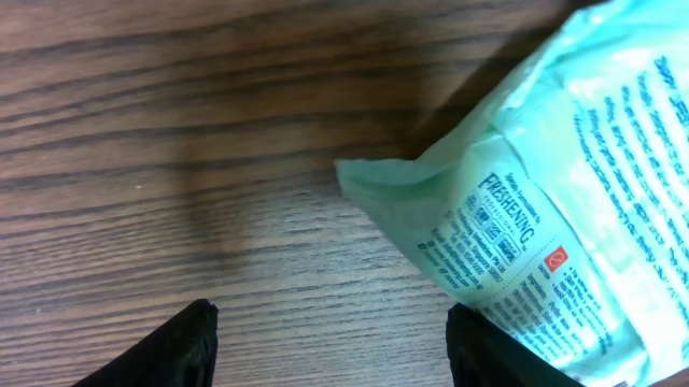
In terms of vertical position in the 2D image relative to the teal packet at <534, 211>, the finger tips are further down.
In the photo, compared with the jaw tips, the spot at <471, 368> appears lower.
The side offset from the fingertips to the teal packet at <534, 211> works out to 1.8 inches to the right.
